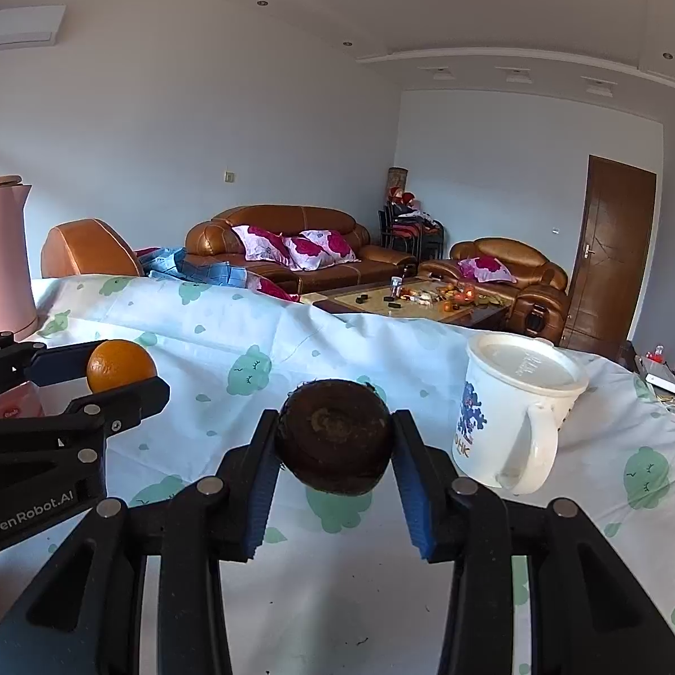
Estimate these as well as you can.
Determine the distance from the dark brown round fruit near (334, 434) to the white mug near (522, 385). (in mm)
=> 143mm
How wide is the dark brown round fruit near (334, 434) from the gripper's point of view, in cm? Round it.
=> 4cm
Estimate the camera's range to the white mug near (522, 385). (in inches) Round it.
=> 7in
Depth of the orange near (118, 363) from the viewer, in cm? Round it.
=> 14cm
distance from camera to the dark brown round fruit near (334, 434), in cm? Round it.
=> 10cm
